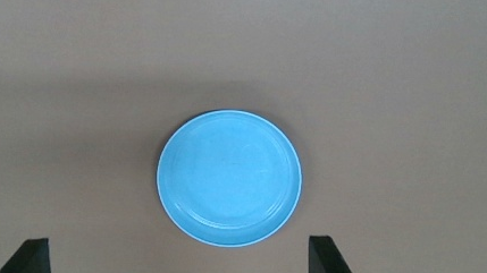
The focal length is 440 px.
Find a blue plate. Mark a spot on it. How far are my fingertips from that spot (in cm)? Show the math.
Where the fingertips would meet: at (179, 245), depth ≈ 16.4 cm
Blue plate: at (229, 169), depth ≈ 62.2 cm
Forward = object depth - fingertip depth = 62.2 - 16.4 = 45.8 cm
Right of the fingertips ≈ 4.2 cm
Down from the fingertips ≈ 5.9 cm
Straight-line distance = sqrt(forward^2 + right^2 + down^2) = sqrt(45.8^2 + 4.2^2 + 5.9^2) = 46.4 cm
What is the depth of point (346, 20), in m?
0.586
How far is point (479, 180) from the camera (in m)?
0.613
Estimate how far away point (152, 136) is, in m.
0.622
